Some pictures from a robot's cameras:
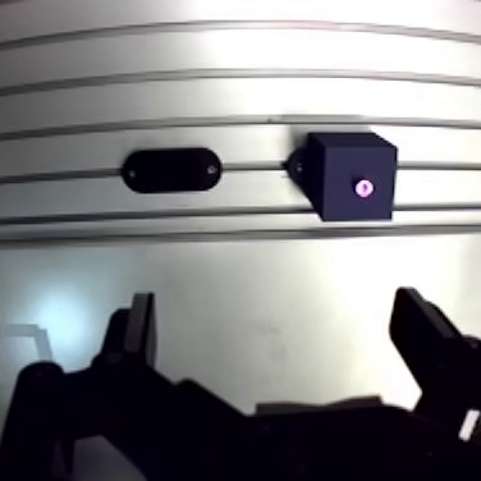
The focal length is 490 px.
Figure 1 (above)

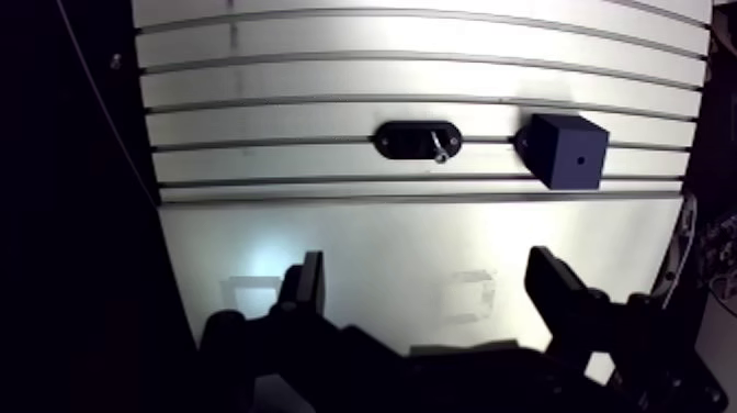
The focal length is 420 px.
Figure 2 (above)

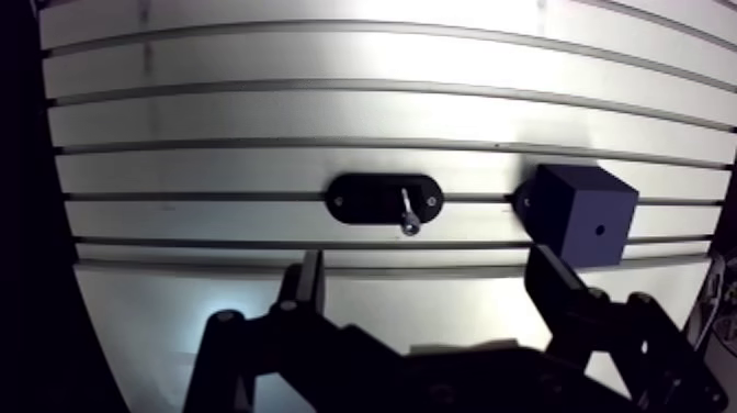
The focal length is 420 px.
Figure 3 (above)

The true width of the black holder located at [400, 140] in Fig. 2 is 4.5 cm.
